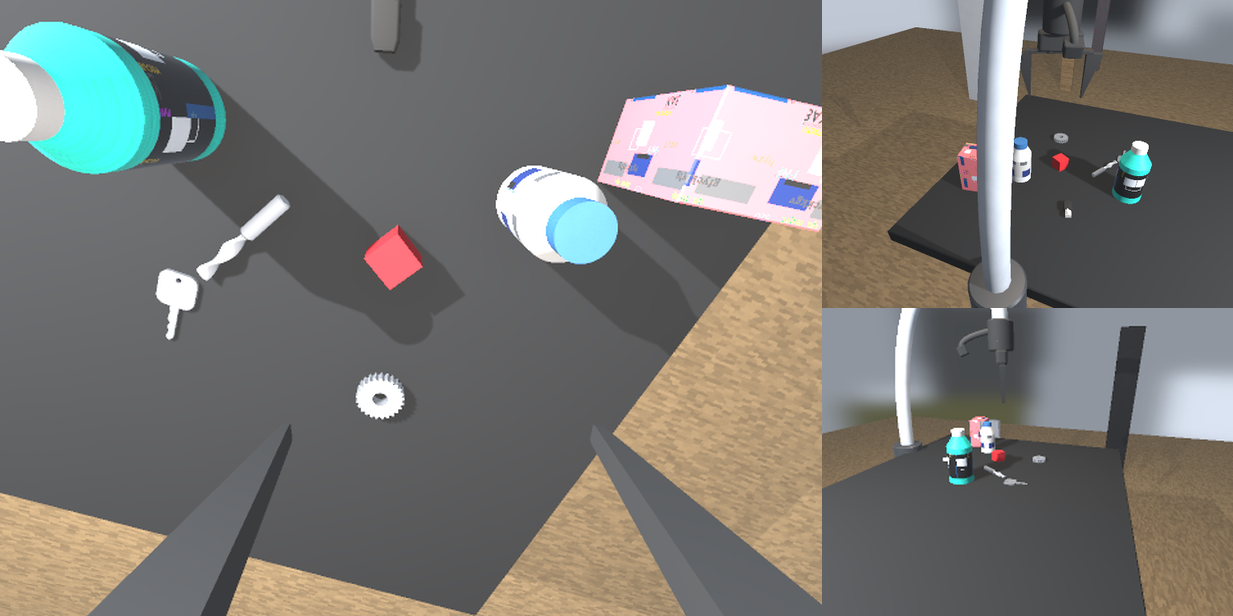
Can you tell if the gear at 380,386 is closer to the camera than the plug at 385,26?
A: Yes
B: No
B
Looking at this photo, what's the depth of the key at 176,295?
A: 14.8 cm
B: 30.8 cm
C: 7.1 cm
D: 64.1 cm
B
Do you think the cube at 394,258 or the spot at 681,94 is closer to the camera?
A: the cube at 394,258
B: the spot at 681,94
B
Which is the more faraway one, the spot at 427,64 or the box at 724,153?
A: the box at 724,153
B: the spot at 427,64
B
